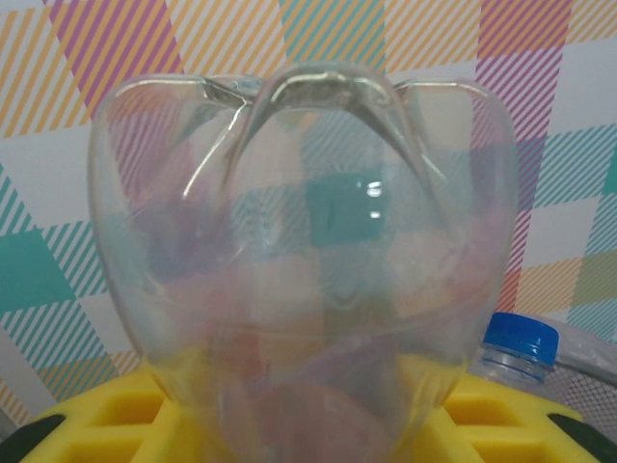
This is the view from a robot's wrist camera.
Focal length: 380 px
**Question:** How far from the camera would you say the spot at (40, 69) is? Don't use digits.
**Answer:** Thirty centimetres

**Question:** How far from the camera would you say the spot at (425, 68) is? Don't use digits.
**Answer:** Thirty-five centimetres

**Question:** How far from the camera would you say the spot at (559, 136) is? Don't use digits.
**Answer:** Forty centimetres

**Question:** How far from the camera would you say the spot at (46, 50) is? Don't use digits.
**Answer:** Twenty-nine centimetres

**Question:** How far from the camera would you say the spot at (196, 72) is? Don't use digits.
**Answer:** Thirty-two centimetres

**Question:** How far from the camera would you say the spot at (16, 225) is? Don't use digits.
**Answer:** Thirty-six centimetres

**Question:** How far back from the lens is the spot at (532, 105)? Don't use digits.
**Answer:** Thirty-eight centimetres

